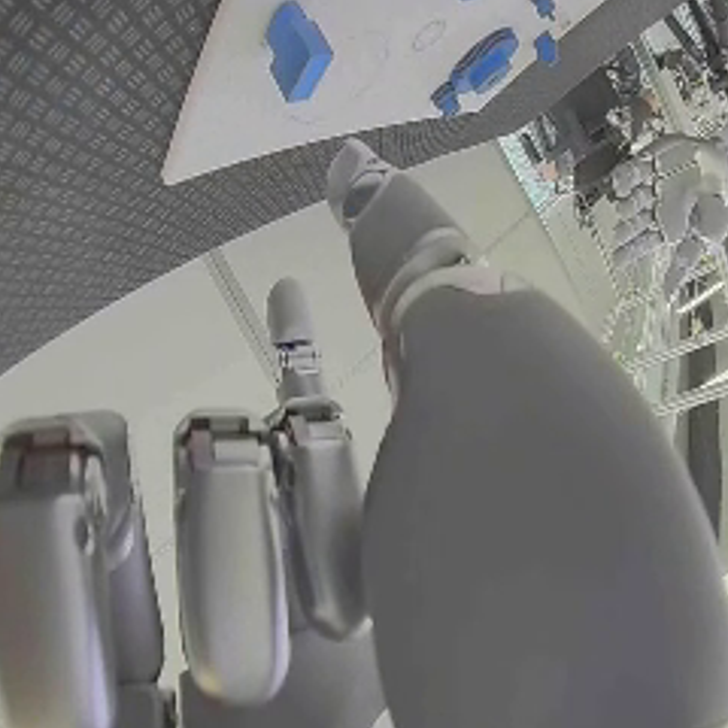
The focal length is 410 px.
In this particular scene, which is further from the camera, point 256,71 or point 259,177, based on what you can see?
point 259,177

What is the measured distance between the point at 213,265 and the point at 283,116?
0.828 meters

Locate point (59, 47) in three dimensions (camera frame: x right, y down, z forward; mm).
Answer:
(-93, -76, 91)

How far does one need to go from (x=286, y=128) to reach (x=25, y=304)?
166 millimetres

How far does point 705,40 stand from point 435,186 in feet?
2.670

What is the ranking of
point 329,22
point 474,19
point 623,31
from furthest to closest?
point 623,31
point 474,19
point 329,22

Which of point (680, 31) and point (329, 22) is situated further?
point (680, 31)

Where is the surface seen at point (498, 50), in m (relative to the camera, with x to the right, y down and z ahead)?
(0.093, -0.179, 0.250)

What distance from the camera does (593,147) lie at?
5.301ft

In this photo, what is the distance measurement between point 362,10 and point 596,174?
2009 mm

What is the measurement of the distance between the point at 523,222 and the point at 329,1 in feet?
4.357

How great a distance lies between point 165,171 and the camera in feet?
0.607

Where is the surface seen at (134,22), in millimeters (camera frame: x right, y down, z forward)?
(-75, -88, 104)

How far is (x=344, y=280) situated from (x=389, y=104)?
0.880 m

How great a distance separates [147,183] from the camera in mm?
185

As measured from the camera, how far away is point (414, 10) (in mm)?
175

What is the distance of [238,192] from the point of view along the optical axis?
0.263 meters

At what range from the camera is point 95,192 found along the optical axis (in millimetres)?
161

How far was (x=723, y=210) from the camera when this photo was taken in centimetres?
31.6

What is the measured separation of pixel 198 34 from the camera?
0.128 m

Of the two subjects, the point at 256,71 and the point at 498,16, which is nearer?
the point at 256,71

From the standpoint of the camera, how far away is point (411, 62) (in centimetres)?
22.7

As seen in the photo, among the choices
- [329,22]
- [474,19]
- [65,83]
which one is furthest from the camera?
[474,19]
